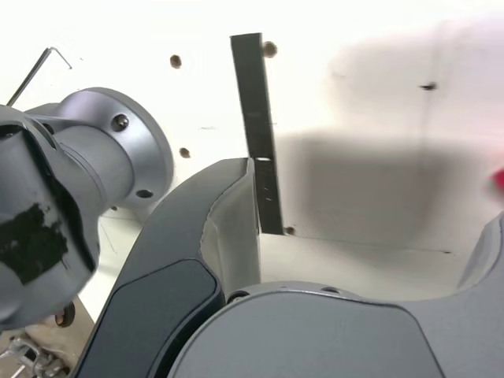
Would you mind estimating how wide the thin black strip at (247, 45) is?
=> around 20 mm
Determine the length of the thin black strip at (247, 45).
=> around 148 mm
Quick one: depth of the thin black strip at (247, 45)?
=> around 183 mm
